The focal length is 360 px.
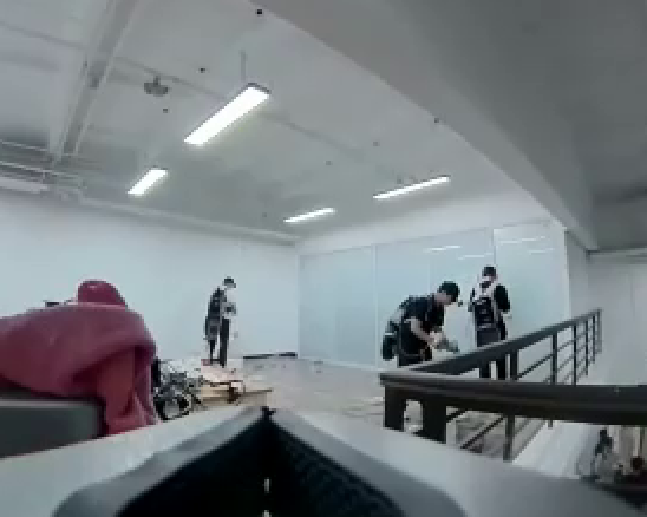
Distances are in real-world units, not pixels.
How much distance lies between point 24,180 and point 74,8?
130.46 inches

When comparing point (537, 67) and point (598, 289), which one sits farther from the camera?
point (598, 289)

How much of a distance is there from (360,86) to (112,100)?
298.0 cm

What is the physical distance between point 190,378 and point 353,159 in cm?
500.7

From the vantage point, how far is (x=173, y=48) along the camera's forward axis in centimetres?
287.4

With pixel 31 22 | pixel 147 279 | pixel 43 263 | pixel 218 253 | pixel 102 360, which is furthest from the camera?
pixel 218 253

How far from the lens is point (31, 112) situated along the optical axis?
3265 mm

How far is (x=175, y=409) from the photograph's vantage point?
4.735 ft

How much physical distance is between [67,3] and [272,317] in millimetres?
6549

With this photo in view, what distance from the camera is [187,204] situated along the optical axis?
6220 millimetres

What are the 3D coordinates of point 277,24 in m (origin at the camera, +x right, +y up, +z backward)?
(-0.362, 2.078, -2.769)

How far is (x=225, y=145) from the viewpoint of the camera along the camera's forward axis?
5130 mm

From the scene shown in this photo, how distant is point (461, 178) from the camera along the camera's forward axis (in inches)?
222.18

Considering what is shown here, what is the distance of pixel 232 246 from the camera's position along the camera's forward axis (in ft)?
23.158

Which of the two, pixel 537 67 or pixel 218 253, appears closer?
pixel 537 67

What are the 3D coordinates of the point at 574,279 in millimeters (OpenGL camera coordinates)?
(3715, -350, -4825)

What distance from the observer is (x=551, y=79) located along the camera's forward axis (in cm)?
341.5

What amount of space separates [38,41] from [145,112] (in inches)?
67.80

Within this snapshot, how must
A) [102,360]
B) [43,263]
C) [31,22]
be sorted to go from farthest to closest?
1. [43,263]
2. [31,22]
3. [102,360]

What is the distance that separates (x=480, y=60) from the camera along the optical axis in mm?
1863

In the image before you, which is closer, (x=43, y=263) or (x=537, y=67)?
(x=537, y=67)

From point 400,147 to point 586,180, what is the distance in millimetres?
3525

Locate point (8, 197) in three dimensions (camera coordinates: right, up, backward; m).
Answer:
(-4.927, 0.917, -4.251)
